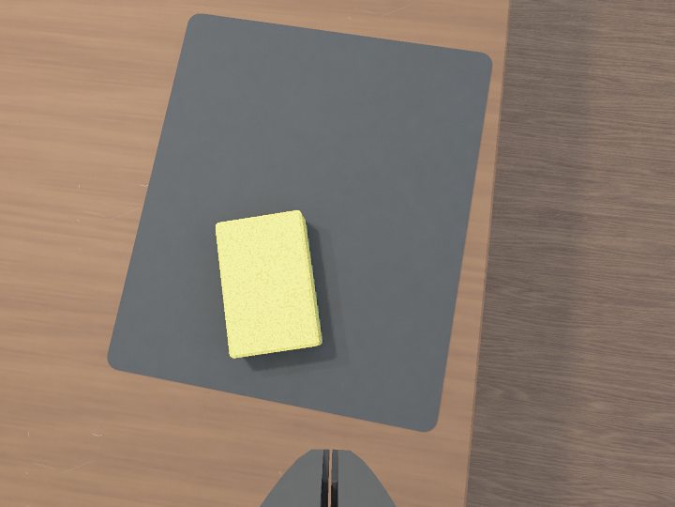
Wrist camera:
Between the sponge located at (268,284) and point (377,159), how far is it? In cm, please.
approximately 13.6 cm
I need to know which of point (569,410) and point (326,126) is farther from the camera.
point (569,410)
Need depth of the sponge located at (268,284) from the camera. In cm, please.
approximately 38.4 cm
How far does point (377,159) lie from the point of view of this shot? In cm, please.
approximately 42.8 cm
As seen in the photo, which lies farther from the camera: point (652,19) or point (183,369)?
point (652,19)
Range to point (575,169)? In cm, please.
approximately 111.8 cm
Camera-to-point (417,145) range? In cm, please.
approximately 42.8 cm
